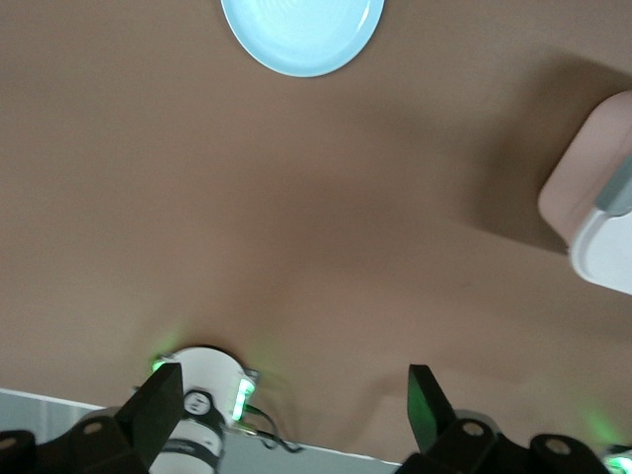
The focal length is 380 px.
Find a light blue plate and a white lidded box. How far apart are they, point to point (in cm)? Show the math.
Light blue plate: pixel (301, 30), depth ≈ 45.2 cm
White lidded box: pixel (592, 217), depth ≈ 42.6 cm
Difference in the image plane ≈ 39.7 cm
Depth difference = 45.2 - 42.6 = 2.6 cm
Total distance = sqrt(difference in the image plane^2 + depth difference^2) = sqrt(39.7^2 + 2.6^2) = 39.8 cm
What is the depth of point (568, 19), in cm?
45.8
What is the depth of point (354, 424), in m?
0.832
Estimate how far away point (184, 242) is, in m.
0.596
